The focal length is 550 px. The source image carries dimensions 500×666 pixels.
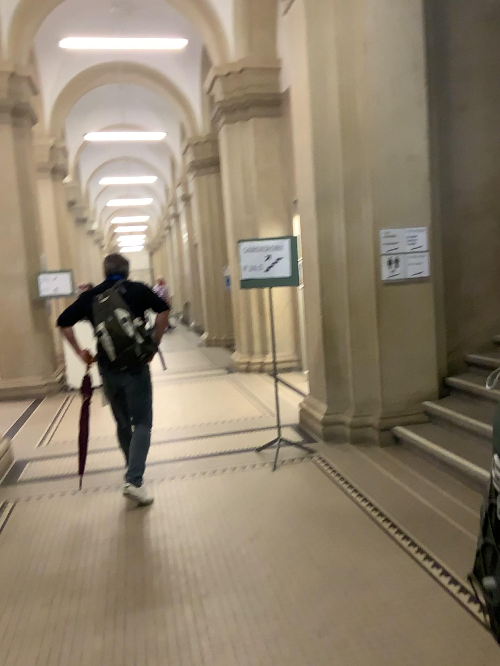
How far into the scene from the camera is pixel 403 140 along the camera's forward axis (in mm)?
4605

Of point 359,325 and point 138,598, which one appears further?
point 359,325

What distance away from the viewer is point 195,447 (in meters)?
4.96

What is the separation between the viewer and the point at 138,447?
12.6 feet

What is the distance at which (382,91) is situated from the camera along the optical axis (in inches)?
179

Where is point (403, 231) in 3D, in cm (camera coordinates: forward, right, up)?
(468, 129, 84)

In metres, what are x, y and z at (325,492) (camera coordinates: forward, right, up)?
(3.80, 0.51, -1.10)

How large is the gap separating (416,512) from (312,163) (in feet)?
9.87

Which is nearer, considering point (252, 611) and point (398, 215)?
point (252, 611)

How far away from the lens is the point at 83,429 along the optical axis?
177 inches

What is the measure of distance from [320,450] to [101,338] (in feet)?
6.83

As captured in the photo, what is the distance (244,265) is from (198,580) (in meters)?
2.45

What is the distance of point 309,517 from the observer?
3408 mm

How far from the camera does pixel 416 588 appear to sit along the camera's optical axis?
258 centimetres

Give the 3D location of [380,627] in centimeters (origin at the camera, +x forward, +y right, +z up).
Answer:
(231, 54, -123)

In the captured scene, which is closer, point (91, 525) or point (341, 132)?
point (91, 525)

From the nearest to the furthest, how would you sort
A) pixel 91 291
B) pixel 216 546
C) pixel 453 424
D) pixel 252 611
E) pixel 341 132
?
pixel 252 611 < pixel 216 546 < pixel 91 291 < pixel 453 424 < pixel 341 132

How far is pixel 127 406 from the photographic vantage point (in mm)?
3920

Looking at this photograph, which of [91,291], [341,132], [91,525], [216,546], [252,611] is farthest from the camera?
[341,132]

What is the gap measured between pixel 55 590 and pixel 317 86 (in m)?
4.28

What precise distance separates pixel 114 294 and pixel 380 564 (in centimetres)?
243

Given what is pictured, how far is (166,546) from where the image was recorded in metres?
3.15

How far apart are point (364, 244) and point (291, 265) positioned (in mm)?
735
